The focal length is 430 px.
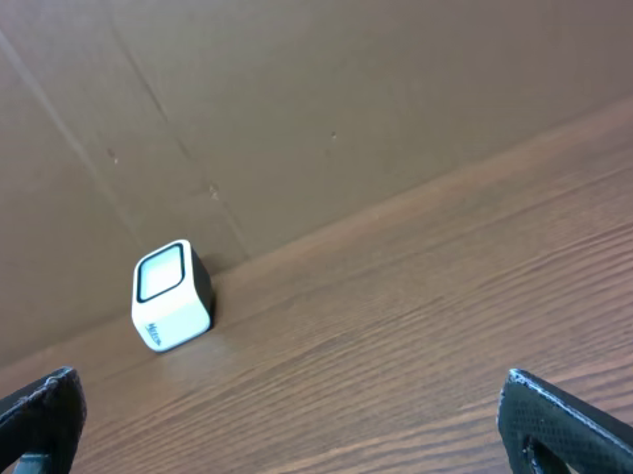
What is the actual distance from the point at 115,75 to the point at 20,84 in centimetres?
13.6

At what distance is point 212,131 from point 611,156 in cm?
48.5

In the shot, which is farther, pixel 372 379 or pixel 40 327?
pixel 40 327

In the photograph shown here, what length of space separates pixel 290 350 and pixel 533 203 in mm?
302

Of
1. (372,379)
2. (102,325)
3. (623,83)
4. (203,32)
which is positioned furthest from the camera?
(102,325)

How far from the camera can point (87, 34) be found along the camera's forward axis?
535mm

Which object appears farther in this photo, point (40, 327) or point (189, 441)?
point (40, 327)

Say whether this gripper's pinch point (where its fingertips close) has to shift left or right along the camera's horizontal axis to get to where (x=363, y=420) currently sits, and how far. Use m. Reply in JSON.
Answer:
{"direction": "right", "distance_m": 0.041}

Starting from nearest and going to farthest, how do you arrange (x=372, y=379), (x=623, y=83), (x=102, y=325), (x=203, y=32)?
1. (x=372, y=379)
2. (x=203, y=32)
3. (x=623, y=83)
4. (x=102, y=325)

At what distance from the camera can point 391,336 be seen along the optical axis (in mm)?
389

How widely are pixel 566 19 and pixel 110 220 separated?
0.69 m

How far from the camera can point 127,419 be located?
44.8 cm

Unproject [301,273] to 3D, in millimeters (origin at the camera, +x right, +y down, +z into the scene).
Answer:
(-21, 48, 563)

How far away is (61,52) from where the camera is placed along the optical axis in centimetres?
54.3

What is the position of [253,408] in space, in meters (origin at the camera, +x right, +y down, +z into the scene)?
(-0.057, 0.155, 0.383)

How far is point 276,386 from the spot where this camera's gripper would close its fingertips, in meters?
0.32

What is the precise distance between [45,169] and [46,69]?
0.14 metres

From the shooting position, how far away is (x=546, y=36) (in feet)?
1.82

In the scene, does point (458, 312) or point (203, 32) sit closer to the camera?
point (458, 312)

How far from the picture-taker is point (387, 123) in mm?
597

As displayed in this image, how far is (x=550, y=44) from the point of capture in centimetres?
56.0

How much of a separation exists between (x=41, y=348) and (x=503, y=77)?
869 mm

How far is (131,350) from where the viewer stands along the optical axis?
0.58 m

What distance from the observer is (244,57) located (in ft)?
1.82

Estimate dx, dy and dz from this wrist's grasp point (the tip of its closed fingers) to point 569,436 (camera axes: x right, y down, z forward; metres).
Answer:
(0.048, -0.001, -0.021)

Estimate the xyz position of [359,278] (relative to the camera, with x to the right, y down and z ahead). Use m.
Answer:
(0.048, 0.047, 0.491)

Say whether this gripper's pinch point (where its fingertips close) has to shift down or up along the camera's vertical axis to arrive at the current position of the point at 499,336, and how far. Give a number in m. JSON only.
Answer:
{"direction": "down", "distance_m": 0.042}
